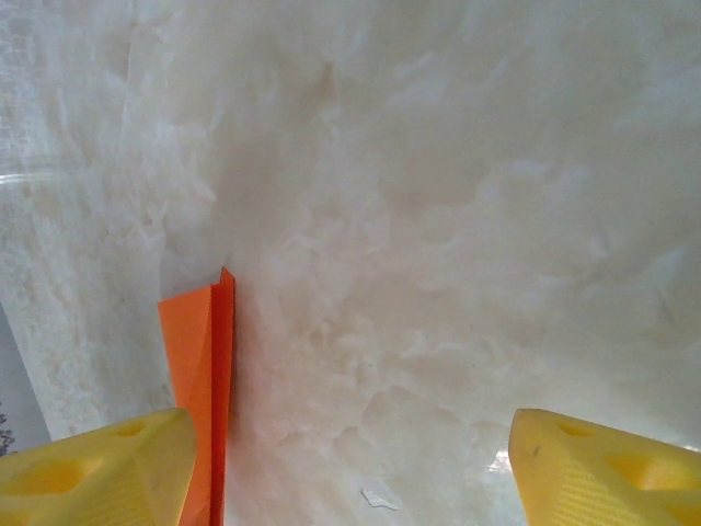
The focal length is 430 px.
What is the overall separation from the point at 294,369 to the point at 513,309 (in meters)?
0.102

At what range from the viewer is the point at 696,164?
0.081 m

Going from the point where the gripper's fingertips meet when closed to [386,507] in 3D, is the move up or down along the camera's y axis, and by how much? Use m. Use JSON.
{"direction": "down", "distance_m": 0.057}

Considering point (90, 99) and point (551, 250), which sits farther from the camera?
point (90, 99)

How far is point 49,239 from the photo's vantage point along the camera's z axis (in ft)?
1.267

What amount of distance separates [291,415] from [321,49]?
0.485 feet

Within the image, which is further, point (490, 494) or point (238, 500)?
point (238, 500)

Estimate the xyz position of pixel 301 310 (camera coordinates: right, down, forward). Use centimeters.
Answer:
(-1.9, 1.7, 17.0)

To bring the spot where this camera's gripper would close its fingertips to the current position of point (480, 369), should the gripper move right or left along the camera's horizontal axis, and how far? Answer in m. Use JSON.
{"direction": "right", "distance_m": 0.036}

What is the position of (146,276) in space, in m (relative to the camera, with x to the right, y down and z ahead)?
(-0.125, 0.005, 0.263)

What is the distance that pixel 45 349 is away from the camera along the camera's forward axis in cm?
51.3

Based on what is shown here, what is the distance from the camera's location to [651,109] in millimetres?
84

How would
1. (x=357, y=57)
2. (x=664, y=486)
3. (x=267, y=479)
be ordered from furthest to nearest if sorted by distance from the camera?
(x=267, y=479) → (x=357, y=57) → (x=664, y=486)

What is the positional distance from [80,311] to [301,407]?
11.34 inches

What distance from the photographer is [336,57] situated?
131mm

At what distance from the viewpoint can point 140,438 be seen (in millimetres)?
75

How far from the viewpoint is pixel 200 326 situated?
21.2 cm

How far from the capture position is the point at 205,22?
0.168m

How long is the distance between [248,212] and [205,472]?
14.0 cm

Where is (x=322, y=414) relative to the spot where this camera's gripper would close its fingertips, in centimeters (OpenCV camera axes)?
(-1.2, 2.5, 8.4)

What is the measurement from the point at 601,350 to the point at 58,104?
0.348 meters

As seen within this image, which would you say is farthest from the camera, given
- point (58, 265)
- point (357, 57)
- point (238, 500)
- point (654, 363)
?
point (58, 265)

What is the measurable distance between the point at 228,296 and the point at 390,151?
0.111 m

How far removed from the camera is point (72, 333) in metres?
0.409

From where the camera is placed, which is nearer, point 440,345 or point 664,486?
point 664,486

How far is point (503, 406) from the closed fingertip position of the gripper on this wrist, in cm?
5.1

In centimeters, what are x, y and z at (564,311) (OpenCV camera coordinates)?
(5.2, 1.1, 10.4)
